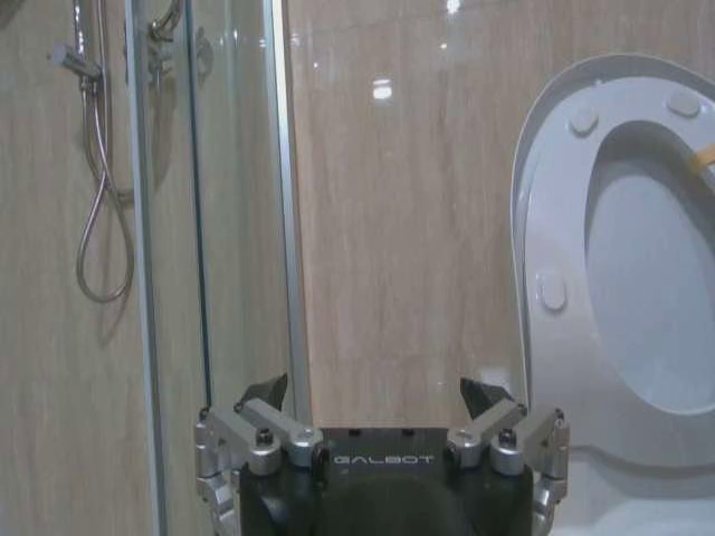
Which lies at a shorter distance from the camera: the spot at (x=264, y=325) or the spot at (x=121, y=386)?
Answer: the spot at (x=264, y=325)
Length of the straight line joining the spot at (x=442, y=367) and the spot at (x=264, y=325)? Roughly is fine.
Answer: 414 millimeters
Depth ordering question: the spot at (x=483, y=30) in front of the spot at (x=600, y=245) relative to the camera?
Answer: no
